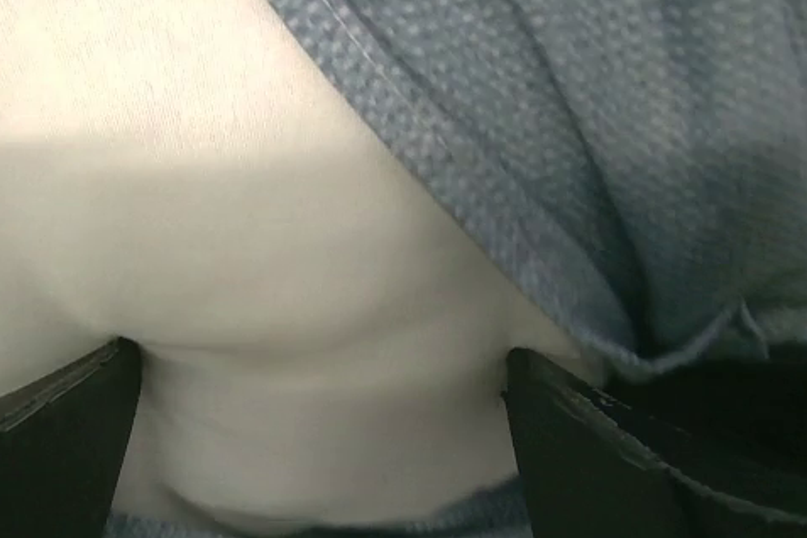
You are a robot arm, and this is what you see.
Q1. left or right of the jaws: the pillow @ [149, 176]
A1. Left, judging by the image.

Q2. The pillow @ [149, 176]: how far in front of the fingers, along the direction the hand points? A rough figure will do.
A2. That'd be 1cm.

